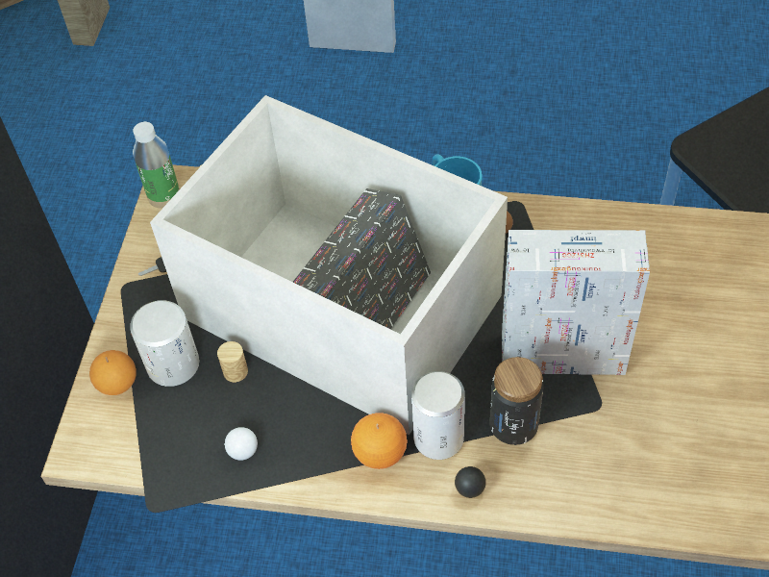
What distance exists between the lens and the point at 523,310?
1445 mm

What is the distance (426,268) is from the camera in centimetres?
164.0

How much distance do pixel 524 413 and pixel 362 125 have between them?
1657 millimetres

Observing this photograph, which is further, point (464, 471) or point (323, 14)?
point (323, 14)

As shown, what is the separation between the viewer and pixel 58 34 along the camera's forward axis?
10.591 ft

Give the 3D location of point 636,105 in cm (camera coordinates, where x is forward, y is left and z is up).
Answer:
(296.5, -65.3, 47.4)

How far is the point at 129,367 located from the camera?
5.096ft

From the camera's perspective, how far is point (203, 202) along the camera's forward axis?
60.82 inches

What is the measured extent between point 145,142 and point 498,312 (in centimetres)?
56.8

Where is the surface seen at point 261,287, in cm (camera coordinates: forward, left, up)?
(143.5, 15.4, 0.2)

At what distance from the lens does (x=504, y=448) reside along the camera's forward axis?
150.7 centimetres

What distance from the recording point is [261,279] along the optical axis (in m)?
1.419

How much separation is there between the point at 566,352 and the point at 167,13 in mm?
2121

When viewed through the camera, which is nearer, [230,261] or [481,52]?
[230,261]

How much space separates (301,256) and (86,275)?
3.868 ft

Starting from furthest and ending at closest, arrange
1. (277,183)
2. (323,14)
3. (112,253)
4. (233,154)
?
(323,14)
(112,253)
(277,183)
(233,154)

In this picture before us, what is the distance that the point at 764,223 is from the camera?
1703 millimetres
